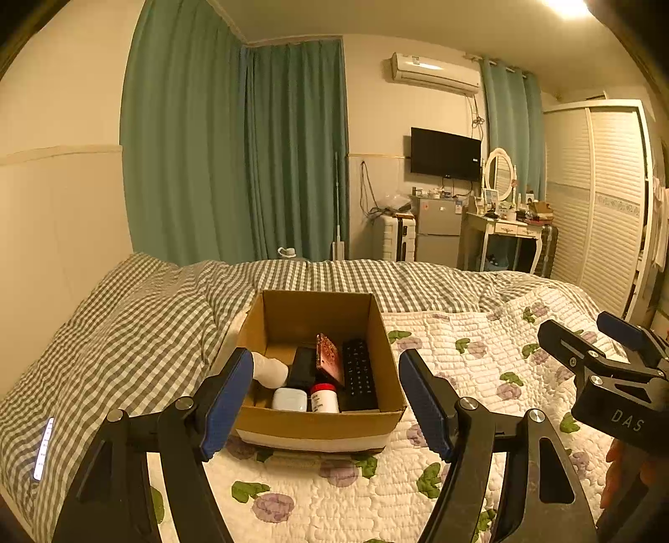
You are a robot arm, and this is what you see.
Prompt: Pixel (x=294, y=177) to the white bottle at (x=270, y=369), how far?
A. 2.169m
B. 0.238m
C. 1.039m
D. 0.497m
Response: A. 2.169m

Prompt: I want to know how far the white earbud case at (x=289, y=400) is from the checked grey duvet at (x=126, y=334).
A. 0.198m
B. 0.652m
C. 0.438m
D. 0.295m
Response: D. 0.295m

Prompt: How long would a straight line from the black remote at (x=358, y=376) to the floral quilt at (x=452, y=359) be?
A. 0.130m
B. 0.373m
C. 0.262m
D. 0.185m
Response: D. 0.185m

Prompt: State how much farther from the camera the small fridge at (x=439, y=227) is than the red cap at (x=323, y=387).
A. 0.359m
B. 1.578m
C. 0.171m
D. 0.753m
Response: B. 1.578m

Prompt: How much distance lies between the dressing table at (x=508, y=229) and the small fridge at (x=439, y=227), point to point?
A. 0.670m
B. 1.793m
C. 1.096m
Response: A. 0.670m

